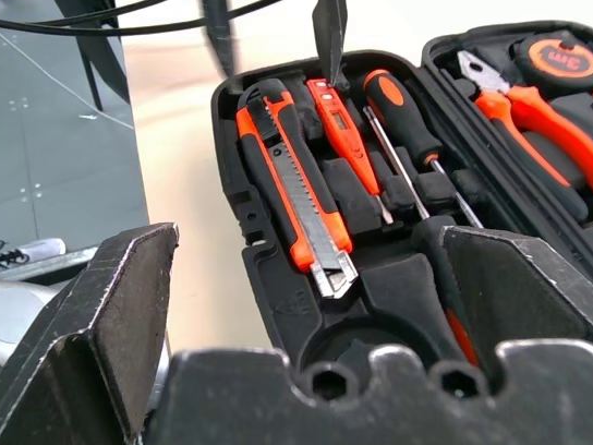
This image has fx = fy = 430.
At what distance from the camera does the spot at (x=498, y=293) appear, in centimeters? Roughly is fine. 8 centimeters.
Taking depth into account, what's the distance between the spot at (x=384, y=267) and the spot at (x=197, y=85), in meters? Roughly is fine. 0.22 meters.
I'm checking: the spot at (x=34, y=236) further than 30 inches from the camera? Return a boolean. True
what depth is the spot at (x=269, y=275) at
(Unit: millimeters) 204 millimeters.
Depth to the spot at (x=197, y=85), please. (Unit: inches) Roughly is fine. 13 inches.
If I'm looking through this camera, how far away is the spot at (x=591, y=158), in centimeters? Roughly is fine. 25 centimeters.
